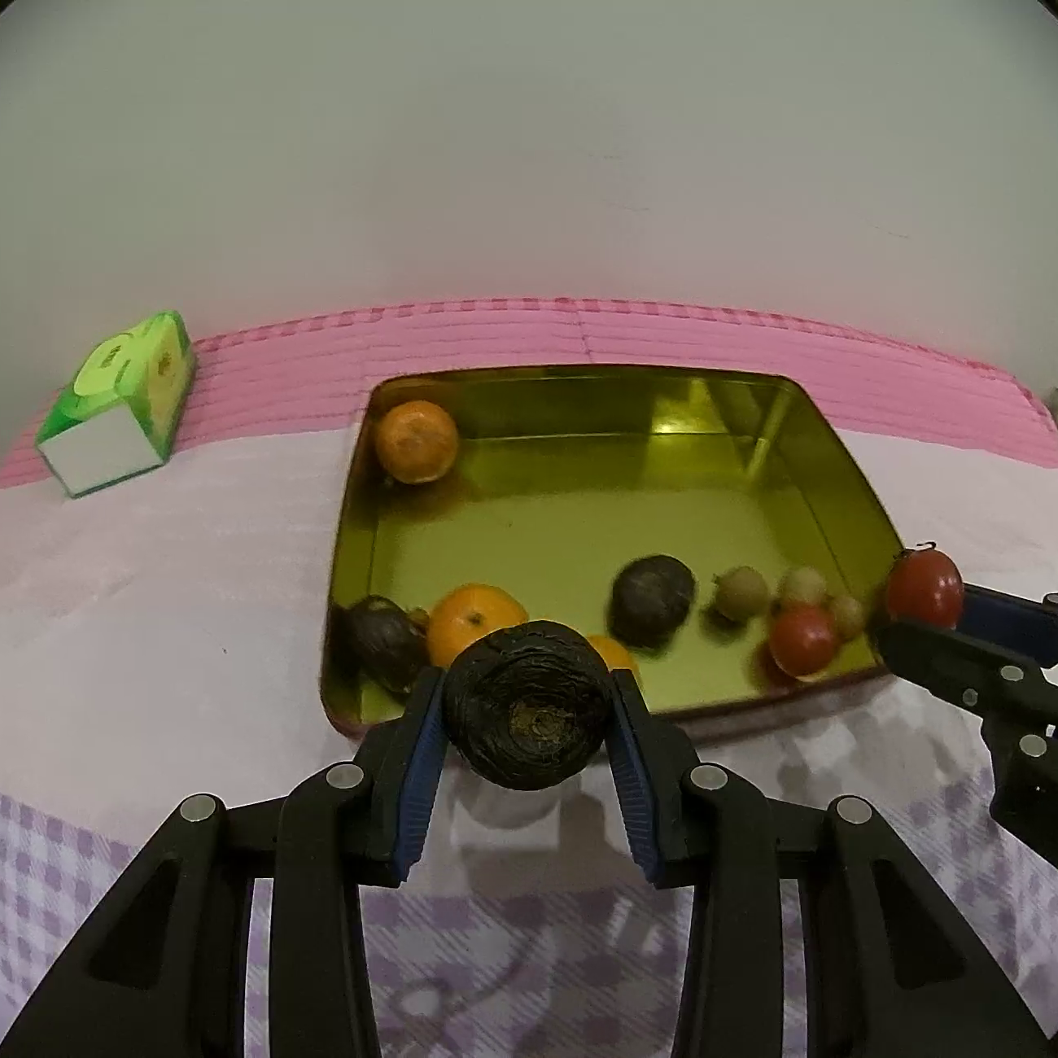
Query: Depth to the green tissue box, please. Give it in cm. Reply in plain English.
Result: The camera's distance to the green tissue box comes out to 23.1 cm.
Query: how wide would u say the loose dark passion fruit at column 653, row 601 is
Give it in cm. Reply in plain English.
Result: The breadth of the loose dark passion fruit at column 653, row 601 is about 3.4 cm.
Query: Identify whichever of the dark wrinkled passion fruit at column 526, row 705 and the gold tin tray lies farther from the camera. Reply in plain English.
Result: Comparing the dark wrinkled passion fruit at column 526, row 705 with the gold tin tray, the object at greater depth is the gold tin tray.
